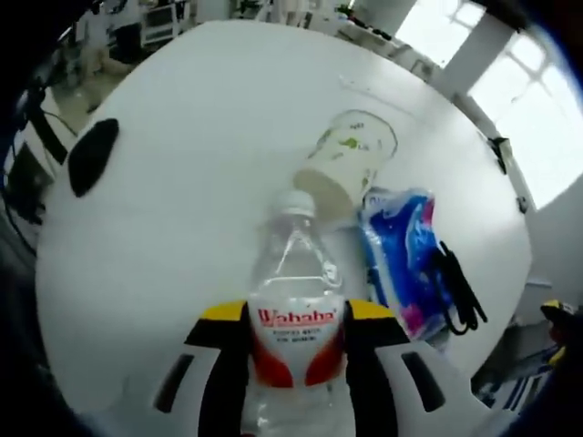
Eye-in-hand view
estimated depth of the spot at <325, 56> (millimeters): 370
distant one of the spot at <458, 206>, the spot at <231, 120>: spot at <458, 206>
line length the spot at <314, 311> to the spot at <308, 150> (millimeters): 167
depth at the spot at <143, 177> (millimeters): 138
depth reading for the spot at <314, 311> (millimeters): 80
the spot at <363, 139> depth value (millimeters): 135
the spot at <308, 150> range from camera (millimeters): 200
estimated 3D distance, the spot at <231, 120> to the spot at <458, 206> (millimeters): 385
